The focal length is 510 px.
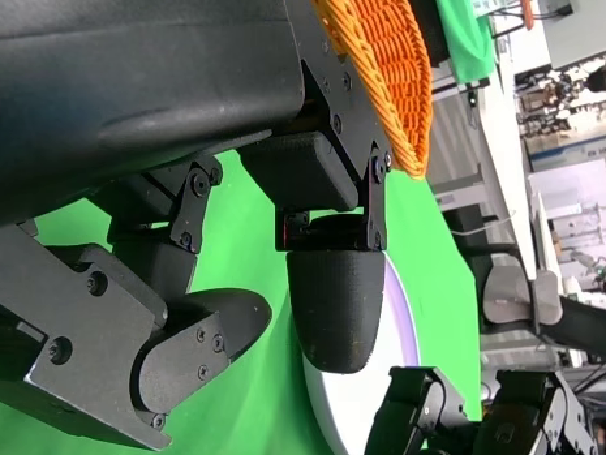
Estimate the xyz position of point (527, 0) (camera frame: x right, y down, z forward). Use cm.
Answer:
(45.0, -45.5, 103.2)

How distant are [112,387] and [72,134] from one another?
0.153 ft

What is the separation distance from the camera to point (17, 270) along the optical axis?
7.5 centimetres

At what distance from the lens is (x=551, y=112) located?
4.42 m

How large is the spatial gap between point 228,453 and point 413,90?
1.187 feet

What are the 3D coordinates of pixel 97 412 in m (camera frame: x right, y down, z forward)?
(-0.035, 0.031, 0.085)

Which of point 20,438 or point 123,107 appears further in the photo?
point 20,438

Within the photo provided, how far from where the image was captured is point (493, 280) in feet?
6.49

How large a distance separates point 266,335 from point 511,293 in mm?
1734

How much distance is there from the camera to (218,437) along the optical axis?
27.0 cm

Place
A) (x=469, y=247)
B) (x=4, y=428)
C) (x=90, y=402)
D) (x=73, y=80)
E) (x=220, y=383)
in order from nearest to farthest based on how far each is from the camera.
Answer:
(x=73, y=80)
(x=90, y=402)
(x=4, y=428)
(x=220, y=383)
(x=469, y=247)

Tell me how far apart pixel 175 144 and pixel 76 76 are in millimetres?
17

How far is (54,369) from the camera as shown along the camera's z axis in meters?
0.08

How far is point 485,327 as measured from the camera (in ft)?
6.38

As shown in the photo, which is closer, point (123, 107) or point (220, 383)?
point (123, 107)

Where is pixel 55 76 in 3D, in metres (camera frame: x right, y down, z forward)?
(-0.029, -0.018, 0.062)

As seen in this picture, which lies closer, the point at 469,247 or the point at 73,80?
the point at 73,80

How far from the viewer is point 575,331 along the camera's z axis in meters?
1.93

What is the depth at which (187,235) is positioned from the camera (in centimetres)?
14.2

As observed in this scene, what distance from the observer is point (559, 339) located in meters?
1.93

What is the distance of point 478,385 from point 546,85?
4274mm

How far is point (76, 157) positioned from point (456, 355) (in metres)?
0.70

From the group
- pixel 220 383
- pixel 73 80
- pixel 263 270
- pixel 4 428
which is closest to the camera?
pixel 73 80
